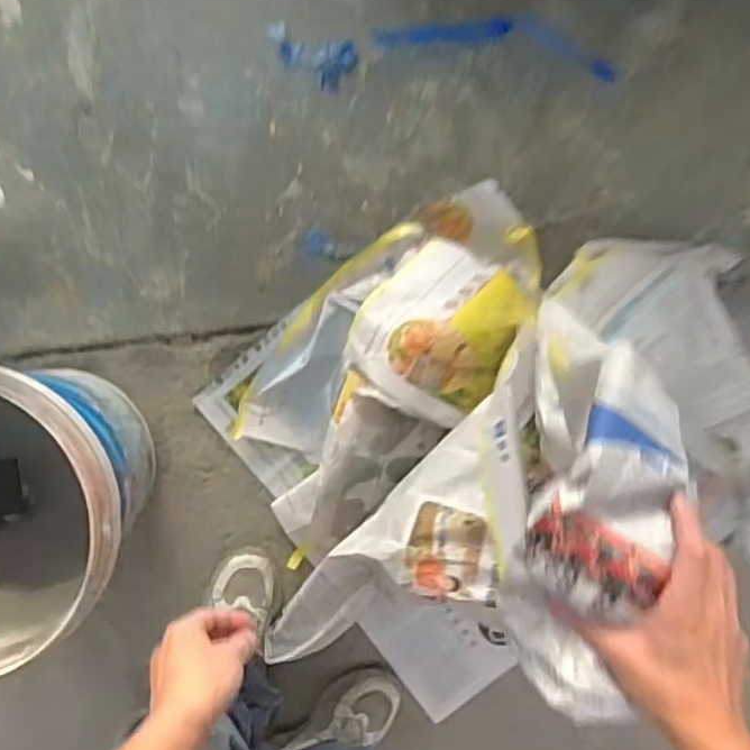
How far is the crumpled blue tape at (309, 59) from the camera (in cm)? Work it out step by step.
Edge pixels: (268, 37), (359, 59)
Physical size ≈ 13.6 cm
Size in the image = √((359 - 268)² + (59 - 37)²) = 94 px
Focal length ≈ 660 px
Depth = focal length · physical size / size in the image = 660 · 13.6 / 94 = 95.5 cm
